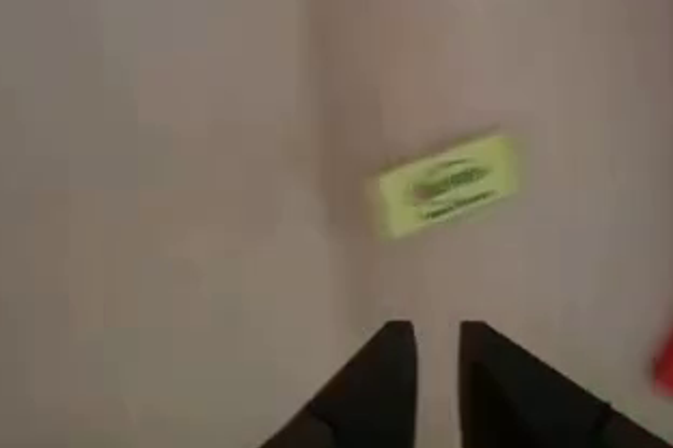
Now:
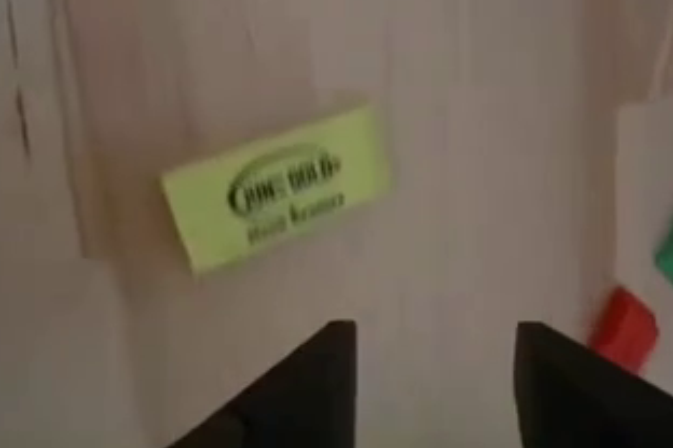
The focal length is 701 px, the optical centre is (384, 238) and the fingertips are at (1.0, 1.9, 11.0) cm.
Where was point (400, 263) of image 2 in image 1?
[533, 241]
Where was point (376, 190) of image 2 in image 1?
[515, 188]
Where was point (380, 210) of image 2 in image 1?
[521, 200]
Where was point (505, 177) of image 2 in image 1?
[614, 181]
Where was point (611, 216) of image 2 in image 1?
out of view
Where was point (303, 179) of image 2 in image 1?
[463, 181]
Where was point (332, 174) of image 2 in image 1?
[485, 177]
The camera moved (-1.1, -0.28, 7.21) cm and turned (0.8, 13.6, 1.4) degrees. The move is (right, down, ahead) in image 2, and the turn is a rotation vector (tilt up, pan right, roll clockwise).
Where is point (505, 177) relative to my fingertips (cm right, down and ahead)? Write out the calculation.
Same point in image 1: (614, 181)
Lens distortion: small
Without the rotation = (614, 181) rotated by (-0.8, -13.6, -1.4) degrees = (439, 190)
Parallax in x = 439 - 505 = -66 px
Pixels from centre = 439 - 384 = 55 px
Depth = (focal length * move right - pixels from centre * move ahead) / parallax = (701 * (-1.1) - 55 * 7.21) / (-66) = (-771.1 - 396.55) / (-66) = -1167.65 / (-66) = 17.7 cm
Right of the camera = (x - centre x) * depth / focal length = (505 - 384) * 17.7 / 701 = 3.1 cm
Down from the camera = (y - centre y) * depth / focal length = (177 - 238) * 17.7 / 701 = -1.5 cm
Offset = (right, down, depth) - fingertips = (3.1, -1.5, 17.7) - (1.0, 1.9, 11.0) = (2.1, -3.4, 6.7) cm
Between the fingers? no
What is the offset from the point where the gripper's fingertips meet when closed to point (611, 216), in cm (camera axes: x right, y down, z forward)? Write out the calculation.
Same point in image 1: out of view, so can't triangulate
Depth: about 20.1 cm
Right of the camera = (x - centre x) * depth / focal length = (611 - 384) * 20.1 / 701 = 6.5 cm
Down from the camera = (y - centre y) * depth / focal length = (216 - 238) * 20.1 / 701 = -0.6 cm
Offset = (right, down, depth) - fingertips = (6.5, -0.6, 20.1) - (1.0, 1.9, 11.0) = (5.5, -2.5, 9.1) cm
Between the fingers? no
